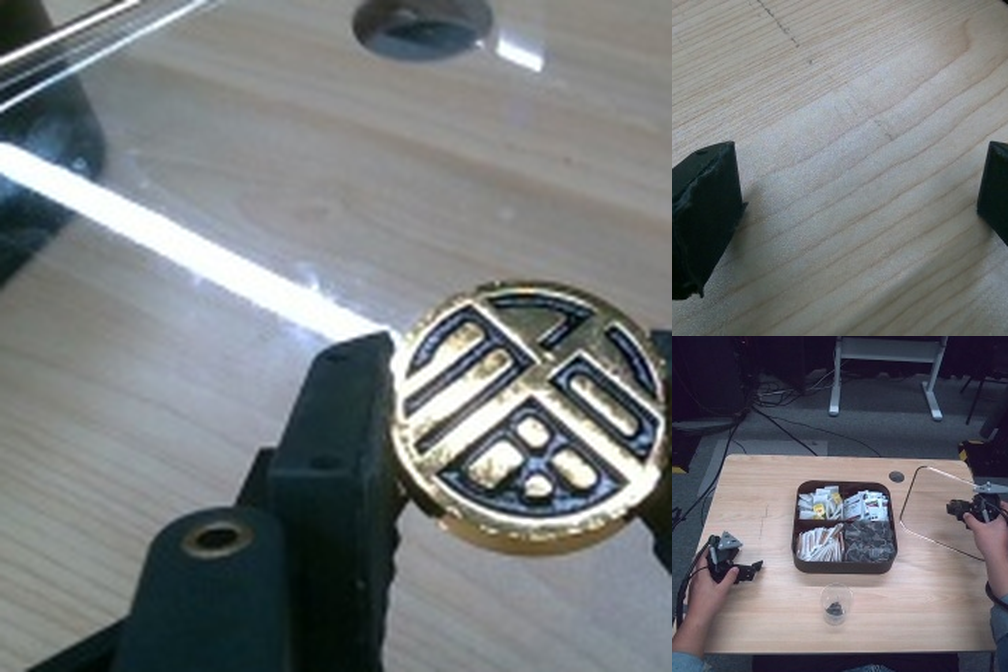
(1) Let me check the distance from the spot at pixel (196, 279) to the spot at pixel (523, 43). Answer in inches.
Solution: 5.5
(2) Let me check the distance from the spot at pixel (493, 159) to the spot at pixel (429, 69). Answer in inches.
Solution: 1.9
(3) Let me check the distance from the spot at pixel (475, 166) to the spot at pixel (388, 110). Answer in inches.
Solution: 1.5
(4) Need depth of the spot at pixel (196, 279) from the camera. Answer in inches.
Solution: 9.1
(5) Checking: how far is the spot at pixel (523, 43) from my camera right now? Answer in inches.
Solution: 10.8
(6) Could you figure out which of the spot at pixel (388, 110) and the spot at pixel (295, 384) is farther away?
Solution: spot at pixel (388, 110)
